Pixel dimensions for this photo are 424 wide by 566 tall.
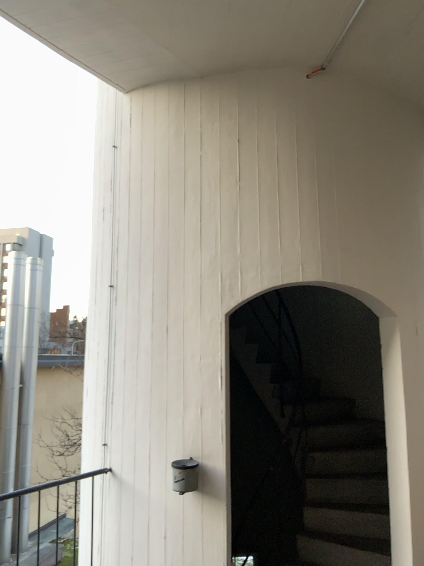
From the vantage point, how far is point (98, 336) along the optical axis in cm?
345

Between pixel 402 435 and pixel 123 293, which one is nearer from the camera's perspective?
pixel 402 435

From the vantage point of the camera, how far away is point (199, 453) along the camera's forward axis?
2789mm

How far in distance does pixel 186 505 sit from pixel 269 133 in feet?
7.47

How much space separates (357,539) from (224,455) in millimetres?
1698

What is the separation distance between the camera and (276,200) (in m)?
2.94

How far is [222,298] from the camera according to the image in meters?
2.88

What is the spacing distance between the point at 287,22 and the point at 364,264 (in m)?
1.45

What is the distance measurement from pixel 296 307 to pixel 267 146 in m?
2.19

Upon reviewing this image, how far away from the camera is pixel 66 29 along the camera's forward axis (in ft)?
9.08

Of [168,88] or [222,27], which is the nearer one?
[222,27]

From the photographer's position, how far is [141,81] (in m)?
3.30

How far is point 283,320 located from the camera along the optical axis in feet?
15.0

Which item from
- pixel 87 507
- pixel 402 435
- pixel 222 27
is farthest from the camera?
pixel 87 507

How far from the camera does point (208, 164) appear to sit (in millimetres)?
3055

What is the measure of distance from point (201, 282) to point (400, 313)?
126cm

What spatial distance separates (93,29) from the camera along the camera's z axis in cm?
272

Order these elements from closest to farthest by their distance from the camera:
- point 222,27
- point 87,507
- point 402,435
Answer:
point 222,27 → point 402,435 → point 87,507

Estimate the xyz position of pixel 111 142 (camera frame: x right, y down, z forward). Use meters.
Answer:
(-0.74, -1.05, 3.58)

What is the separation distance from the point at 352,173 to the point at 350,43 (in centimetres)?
75

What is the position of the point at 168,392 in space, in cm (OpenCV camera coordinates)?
(-27, 67, 294)

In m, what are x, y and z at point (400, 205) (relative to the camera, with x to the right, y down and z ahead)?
(1.25, -0.51, 3.20)
